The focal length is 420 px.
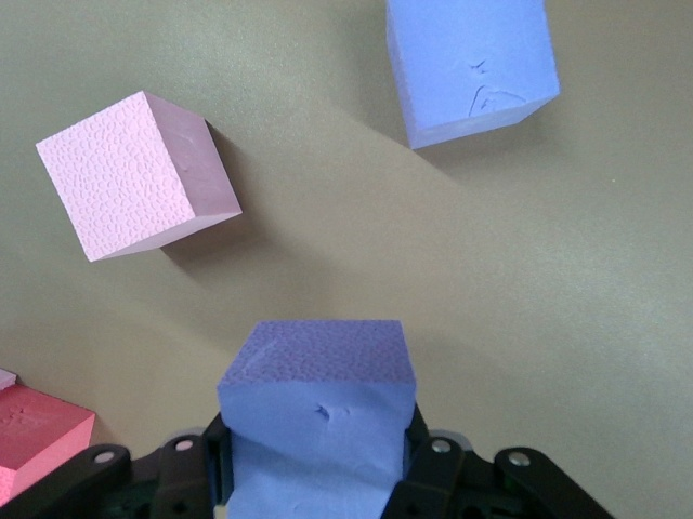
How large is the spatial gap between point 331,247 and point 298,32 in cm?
12.2

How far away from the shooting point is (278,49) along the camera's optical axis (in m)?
0.237

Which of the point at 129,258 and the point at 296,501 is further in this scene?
the point at 129,258

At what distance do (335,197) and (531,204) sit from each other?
111 mm

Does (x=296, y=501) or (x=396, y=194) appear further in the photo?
(x=396, y=194)

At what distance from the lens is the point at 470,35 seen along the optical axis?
0.171 meters

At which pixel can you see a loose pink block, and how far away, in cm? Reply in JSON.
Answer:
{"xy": [135, 172], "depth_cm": 19.0}

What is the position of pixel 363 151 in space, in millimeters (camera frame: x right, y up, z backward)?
(8, 64, -240)

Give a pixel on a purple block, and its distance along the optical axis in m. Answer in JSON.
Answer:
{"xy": [317, 394], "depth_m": 0.125}

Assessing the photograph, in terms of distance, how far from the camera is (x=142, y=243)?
0.208 meters

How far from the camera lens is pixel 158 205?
192 millimetres

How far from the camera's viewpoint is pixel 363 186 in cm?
24.2

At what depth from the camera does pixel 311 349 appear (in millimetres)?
144

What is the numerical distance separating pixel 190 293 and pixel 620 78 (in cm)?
27.4

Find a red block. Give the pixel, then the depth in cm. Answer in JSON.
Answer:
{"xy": [34, 437], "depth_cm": 24.7}

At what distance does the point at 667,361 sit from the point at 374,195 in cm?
19.4

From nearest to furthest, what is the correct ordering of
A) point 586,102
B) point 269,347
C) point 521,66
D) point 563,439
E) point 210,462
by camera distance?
point 210,462, point 269,347, point 521,66, point 586,102, point 563,439

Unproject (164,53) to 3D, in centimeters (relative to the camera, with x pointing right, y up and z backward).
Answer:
(-10.9, 12.4, -24.4)

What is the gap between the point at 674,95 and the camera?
0.721 ft

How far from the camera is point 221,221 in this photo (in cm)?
24.9
